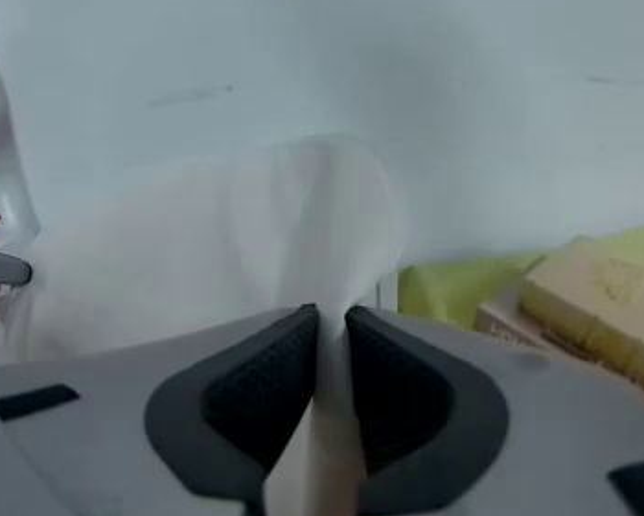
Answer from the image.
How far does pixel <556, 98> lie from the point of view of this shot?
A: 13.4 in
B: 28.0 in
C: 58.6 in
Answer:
A
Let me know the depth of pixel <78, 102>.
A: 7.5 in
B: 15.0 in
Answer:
B
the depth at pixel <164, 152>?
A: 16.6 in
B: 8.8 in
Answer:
A
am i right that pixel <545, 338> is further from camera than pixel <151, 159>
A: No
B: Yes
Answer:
A
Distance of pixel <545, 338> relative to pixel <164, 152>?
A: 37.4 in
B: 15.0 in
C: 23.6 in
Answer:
C
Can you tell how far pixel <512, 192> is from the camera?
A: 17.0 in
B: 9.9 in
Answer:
A
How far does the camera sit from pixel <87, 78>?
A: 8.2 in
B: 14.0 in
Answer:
B
